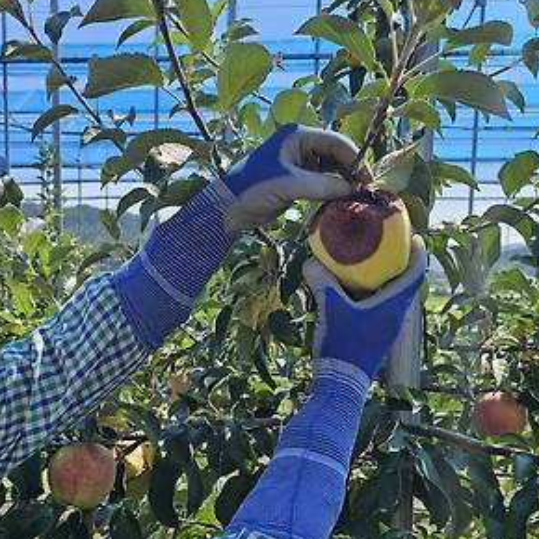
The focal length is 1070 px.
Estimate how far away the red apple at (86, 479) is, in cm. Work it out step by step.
Opposite edges: (47, 475), (116, 475)
True span: about 9.4 cm
Apparent span = 116 - 47 = 69 px
Depth = focal length * true span / apparent span = 1070 * 9.4 / 69 = 145.8 cm
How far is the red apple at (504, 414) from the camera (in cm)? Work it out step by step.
Opposite edges: (474, 414), (527, 414)
True span: about 8.4 cm
Apparent span = 527 - 474 = 53 px
Depth = focal length * true span / apparent span = 1070 * 8.4 / 53 = 169.6 cm
